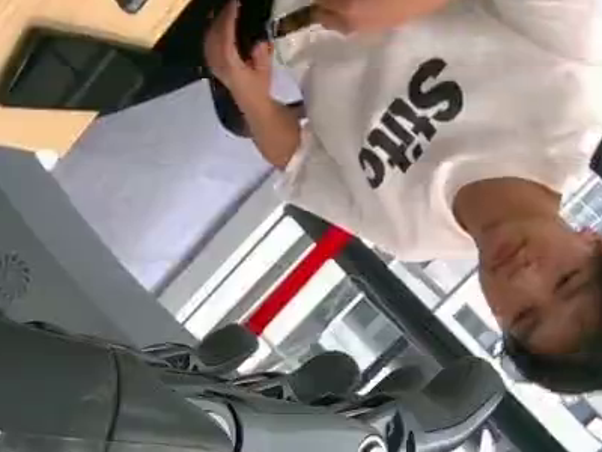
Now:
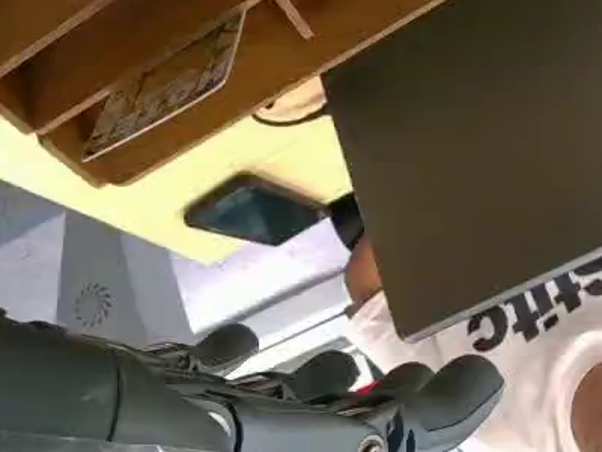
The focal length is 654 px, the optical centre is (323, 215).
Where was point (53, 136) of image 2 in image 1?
out of view
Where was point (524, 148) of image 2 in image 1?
out of view
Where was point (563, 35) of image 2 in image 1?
out of view
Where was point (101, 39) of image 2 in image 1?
out of view
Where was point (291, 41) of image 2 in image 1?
out of view
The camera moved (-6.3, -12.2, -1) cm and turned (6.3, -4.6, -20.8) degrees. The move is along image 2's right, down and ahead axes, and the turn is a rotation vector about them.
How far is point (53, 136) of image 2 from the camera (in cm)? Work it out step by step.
In image 1: out of view, so can't triangulate
Depth ~ 23.5 cm
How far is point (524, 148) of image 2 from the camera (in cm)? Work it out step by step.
In image 1: out of view, so can't triangulate
Depth ~ 29.5 cm
